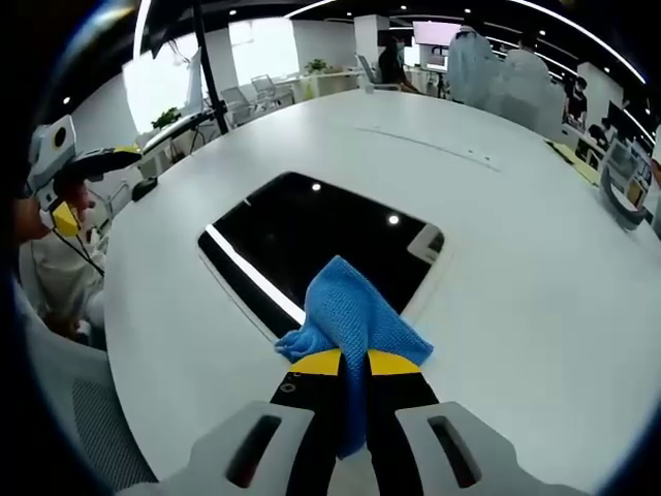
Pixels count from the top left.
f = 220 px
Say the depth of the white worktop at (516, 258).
0.166 m.
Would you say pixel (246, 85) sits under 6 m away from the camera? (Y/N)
Y.
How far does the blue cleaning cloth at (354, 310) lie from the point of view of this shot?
0.117 m.
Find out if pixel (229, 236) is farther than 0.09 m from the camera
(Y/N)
Y.
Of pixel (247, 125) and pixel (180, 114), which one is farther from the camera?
Pixel (180, 114).
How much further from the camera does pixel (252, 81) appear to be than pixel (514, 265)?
2.623 m.
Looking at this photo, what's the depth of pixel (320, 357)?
0.097 m.
